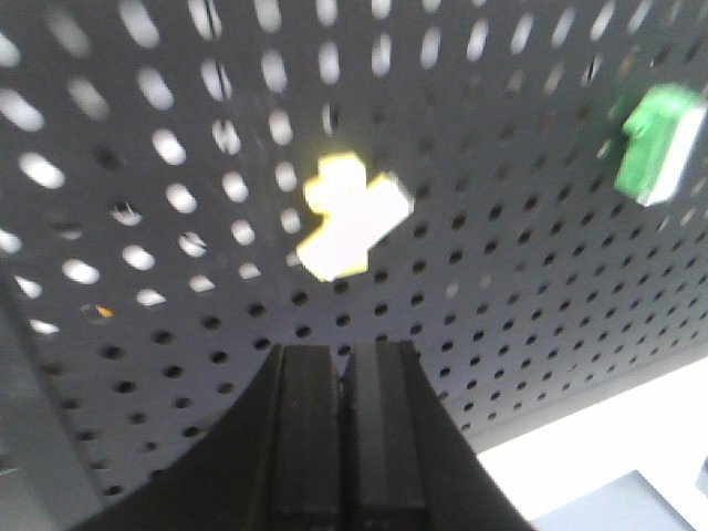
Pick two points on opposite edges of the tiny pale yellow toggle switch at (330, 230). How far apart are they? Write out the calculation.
Actual span: about 3.3 cm
Opposite edges: (303, 265), (366, 184)
Span in the image = sqrt((366 - 303)^2 + (265 - 184)^2) = 103 px
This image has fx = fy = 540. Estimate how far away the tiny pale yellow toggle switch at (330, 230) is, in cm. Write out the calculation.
Distance from the camera = focal length * actual span / span in the image = 540 * 3.3 / 103 = 17.3 cm
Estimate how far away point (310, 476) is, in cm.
7.3
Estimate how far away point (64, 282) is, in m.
0.160
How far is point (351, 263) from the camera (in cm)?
17.7
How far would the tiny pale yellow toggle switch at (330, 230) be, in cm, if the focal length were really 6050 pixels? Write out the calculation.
Distance from the camera = focal length * actual span / span in the image = 6050 * 3.3 / 103 = 193.8 cm
